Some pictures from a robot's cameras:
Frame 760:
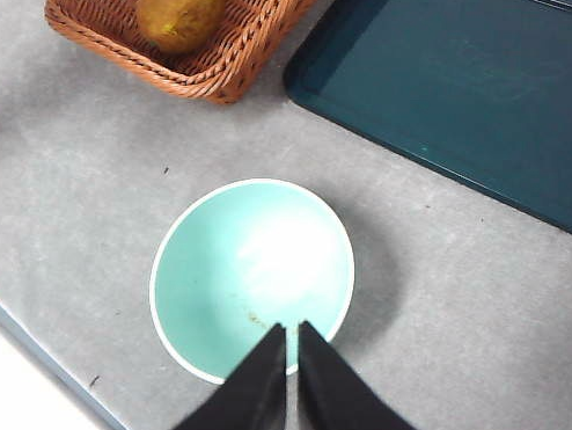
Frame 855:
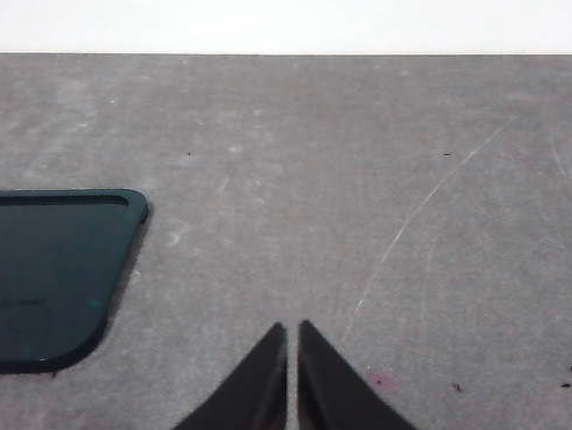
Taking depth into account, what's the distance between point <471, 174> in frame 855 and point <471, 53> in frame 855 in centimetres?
That's roughly 32.1 cm.
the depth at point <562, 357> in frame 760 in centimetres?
It's about 29.0 cm away.
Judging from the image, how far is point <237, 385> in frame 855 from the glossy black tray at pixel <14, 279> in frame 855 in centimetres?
Close to 26.5 cm.
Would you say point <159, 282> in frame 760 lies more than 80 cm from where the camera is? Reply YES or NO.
NO
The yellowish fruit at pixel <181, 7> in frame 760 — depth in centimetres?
39.2 cm from the camera.
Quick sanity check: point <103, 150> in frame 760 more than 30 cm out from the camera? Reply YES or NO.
YES
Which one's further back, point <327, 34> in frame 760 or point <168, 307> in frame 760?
Point <327, 34> in frame 760, by depth.
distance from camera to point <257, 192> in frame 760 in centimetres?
The camera is 33.2 cm from point <257, 192> in frame 760.
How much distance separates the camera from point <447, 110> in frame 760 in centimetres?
Somewhere near 36.2 cm.
